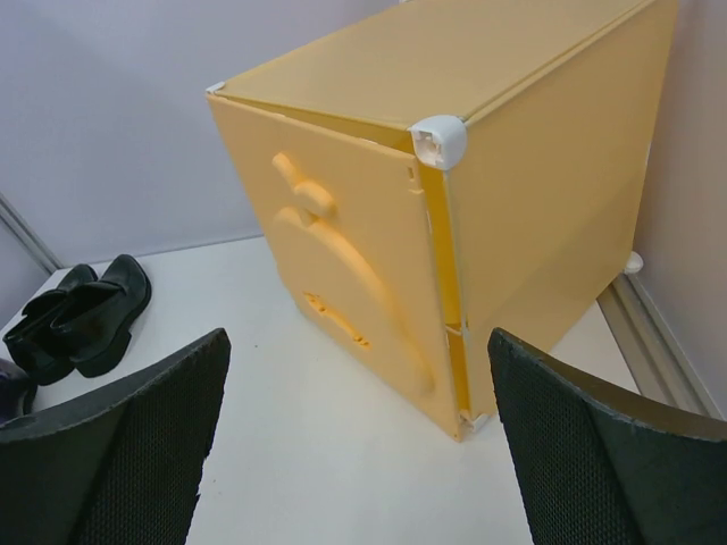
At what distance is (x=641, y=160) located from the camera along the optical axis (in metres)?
0.510

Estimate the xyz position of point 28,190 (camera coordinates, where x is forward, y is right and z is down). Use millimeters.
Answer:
(944, -715, -180)

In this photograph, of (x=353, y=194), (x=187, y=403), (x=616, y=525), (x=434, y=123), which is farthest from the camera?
(x=353, y=194)

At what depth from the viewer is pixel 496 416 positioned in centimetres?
50.8

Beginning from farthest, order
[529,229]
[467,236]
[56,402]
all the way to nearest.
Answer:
[56,402] → [529,229] → [467,236]

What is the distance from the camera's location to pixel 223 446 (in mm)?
562

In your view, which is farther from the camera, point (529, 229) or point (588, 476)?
point (529, 229)

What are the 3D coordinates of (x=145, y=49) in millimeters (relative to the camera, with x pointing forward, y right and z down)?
(737, -361, -376)

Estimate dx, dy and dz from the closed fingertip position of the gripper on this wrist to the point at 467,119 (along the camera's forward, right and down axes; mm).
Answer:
(138, 71, -121)

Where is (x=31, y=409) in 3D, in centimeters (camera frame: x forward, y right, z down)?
(69.8, -52.5, 21.6)

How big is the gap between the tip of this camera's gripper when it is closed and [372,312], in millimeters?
295

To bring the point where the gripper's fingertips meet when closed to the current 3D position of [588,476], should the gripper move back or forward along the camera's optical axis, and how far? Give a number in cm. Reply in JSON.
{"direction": "back", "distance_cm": 6.7}

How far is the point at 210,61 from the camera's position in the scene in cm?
74.0

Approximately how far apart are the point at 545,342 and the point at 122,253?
3.077 feet

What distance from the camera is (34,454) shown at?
0.060 meters

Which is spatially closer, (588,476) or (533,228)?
(588,476)

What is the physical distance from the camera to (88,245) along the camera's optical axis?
3.374ft

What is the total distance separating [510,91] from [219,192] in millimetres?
713

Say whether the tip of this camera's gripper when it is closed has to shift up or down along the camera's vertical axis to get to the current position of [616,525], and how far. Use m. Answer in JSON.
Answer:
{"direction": "down", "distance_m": 0.022}

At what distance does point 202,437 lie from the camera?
0.401ft

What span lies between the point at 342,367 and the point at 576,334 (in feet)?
1.021

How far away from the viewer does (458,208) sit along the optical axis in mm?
310

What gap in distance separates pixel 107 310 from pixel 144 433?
0.750m

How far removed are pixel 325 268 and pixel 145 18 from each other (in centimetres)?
55.7

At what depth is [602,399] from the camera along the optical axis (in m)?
0.084

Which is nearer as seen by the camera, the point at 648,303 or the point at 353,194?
the point at 353,194

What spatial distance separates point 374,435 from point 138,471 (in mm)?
467
